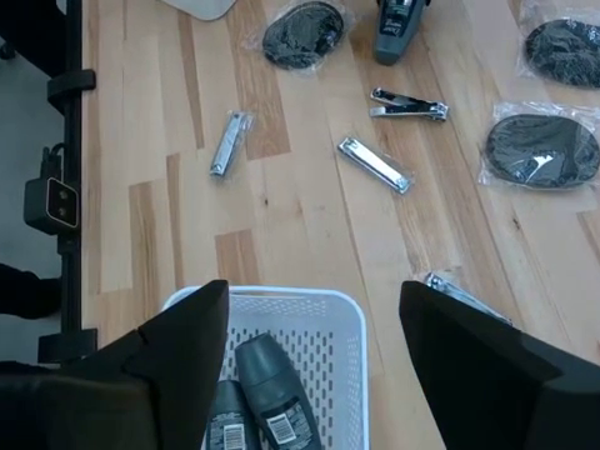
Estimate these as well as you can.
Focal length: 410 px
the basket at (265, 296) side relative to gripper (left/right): Left.
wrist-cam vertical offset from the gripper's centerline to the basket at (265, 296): Down by 10.7 cm.
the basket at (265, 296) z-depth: 31.6 cm.
